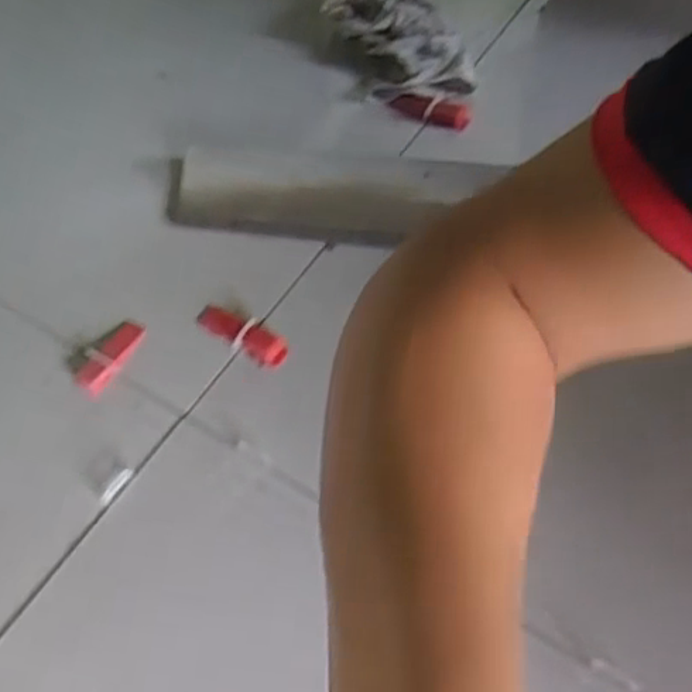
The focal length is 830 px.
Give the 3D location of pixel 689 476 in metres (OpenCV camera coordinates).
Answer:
(0.238, 0.090, 0.593)

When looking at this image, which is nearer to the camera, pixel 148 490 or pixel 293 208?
pixel 148 490

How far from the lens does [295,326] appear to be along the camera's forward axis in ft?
2.331

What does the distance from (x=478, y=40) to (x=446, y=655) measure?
30.62 inches

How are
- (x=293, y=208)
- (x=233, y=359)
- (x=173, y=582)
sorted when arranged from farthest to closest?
1. (x=293, y=208)
2. (x=233, y=359)
3. (x=173, y=582)

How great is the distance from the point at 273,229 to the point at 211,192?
0.228 ft

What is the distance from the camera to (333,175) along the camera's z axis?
0.782 metres

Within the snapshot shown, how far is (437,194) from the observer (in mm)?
758

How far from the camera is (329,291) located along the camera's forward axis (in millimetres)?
740

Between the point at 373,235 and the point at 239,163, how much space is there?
15.3cm

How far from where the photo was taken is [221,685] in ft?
1.925

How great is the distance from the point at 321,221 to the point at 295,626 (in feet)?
1.146

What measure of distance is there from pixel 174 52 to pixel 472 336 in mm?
786

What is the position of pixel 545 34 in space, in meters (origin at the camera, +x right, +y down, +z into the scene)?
(0.224, -0.349, 0.916)

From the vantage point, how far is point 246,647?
59.8cm

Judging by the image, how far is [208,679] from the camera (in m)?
0.587

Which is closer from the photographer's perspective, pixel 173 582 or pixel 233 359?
pixel 173 582

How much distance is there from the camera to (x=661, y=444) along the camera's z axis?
0.593m

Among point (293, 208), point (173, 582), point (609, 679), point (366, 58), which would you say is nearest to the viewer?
point (609, 679)

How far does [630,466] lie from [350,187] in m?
0.354

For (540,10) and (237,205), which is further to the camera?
(540,10)

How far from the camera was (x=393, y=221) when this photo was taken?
757 millimetres

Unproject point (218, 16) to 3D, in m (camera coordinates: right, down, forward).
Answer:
(-0.147, -0.379, 0.924)
